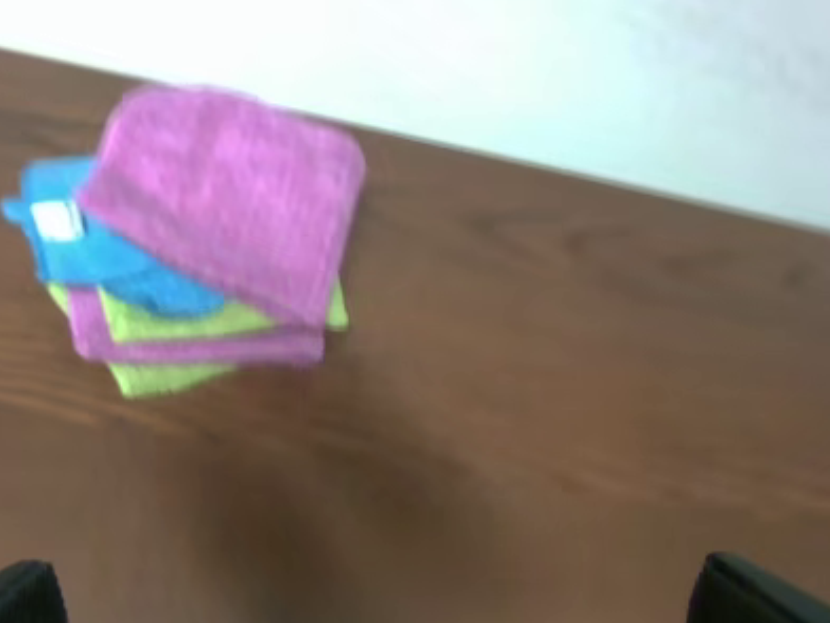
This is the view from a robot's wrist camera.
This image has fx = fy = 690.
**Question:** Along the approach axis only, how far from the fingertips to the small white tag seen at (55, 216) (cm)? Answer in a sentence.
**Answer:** The remaining forward travel before the fingers are even with the small white tag seen at (55, 216) is 33.7 centimeters.

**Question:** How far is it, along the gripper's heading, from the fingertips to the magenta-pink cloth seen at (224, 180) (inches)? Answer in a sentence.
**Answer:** The approach-axis offset between the TCP and the magenta-pink cloth seen at (224, 180) is 13.4 inches.

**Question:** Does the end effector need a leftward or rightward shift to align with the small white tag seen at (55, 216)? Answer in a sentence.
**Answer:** For alignment with the small white tag seen at (55, 216), the direction of travel is left.

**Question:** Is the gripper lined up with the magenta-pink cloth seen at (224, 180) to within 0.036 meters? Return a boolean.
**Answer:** false

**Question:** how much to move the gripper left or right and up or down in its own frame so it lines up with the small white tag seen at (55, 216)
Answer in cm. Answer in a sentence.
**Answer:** To center the small white tag seen at (55, 216) on the tool axis, the gripper moves 18.8 centimeters to the left and 3.9 centimeters down.

